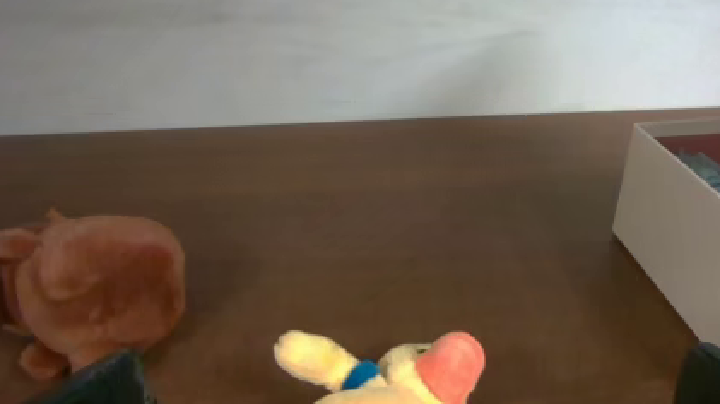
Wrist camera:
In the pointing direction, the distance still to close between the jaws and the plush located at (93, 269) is 0.168 m.
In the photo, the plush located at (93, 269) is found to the left of the gripper.
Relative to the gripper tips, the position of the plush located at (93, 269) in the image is higher.
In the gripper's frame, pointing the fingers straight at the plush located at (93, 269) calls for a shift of 0.171 m to the left and 0.098 m down.
